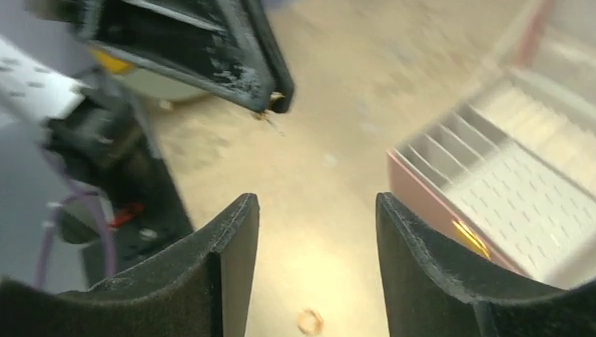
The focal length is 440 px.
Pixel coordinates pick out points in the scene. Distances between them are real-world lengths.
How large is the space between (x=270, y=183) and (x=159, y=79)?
0.211m

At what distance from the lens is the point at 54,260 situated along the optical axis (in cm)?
52.5

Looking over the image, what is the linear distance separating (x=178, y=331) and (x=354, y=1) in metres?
0.728

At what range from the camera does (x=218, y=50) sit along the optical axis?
169 mm

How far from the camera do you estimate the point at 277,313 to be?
0.439 m

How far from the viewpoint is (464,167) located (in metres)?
0.404

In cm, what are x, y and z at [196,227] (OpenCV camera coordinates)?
(-11.8, 6.9, 52.0)

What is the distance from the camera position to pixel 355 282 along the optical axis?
1.443 feet

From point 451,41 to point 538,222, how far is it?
346mm

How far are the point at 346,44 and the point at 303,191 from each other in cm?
26.7

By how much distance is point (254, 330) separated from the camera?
0.434 m

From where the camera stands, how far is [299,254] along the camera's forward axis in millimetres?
472

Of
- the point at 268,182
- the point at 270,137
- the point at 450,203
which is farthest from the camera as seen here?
the point at 270,137

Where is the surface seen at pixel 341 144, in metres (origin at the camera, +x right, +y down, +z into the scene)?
(0.055, -0.030, 0.546)

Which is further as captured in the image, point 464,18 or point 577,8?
point 464,18

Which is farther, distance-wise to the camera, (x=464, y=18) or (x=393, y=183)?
(x=464, y=18)

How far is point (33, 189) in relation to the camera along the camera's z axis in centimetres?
60.2

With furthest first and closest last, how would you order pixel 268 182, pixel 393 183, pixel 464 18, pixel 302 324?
pixel 464 18 → pixel 268 182 → pixel 393 183 → pixel 302 324

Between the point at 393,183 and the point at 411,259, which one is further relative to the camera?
the point at 393,183

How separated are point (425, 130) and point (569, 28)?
0.166 m

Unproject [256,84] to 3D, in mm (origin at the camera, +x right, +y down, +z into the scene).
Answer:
(-15, -32, 165)

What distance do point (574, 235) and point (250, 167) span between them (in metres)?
0.360

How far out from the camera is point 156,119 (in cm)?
64.7
